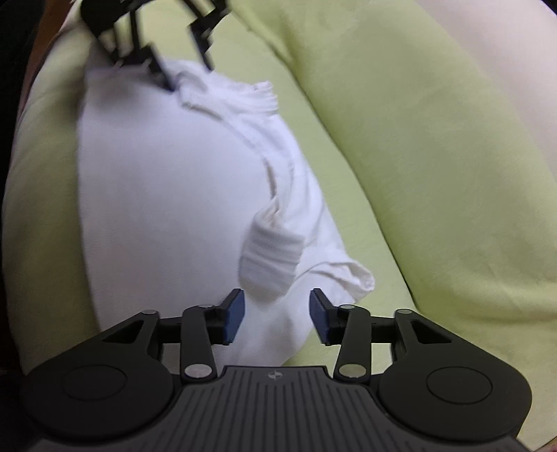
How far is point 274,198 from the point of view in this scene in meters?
0.24

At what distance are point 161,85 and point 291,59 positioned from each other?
2.039 ft

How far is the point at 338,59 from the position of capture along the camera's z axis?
544mm

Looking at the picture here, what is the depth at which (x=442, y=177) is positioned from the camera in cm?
44.5

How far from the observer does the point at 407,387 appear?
0.05 metres

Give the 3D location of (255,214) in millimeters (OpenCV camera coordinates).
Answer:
(-16, -16, 208)

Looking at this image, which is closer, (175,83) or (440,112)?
(175,83)

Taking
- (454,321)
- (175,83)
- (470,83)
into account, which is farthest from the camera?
(454,321)

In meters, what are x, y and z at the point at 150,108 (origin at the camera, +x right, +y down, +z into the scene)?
(-0.100, -0.102, 0.175)

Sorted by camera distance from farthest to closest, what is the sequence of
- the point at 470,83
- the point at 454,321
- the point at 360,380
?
the point at 454,321 > the point at 470,83 > the point at 360,380

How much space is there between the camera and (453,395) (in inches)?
1.59

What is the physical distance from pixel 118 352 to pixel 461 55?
698mm

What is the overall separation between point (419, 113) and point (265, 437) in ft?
1.96

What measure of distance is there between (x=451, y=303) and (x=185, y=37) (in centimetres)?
72.3

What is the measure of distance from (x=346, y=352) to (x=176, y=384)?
0.05m

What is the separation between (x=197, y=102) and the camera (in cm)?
21.5

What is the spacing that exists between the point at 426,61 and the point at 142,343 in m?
0.66

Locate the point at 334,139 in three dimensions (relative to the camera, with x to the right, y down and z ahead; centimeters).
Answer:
(14.6, -23.1, 59.1)

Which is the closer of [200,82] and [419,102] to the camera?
[200,82]

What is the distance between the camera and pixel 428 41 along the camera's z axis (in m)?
0.39

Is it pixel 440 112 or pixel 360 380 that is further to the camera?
pixel 440 112

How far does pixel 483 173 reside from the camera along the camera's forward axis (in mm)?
389

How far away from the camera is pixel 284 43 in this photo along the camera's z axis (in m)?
0.65
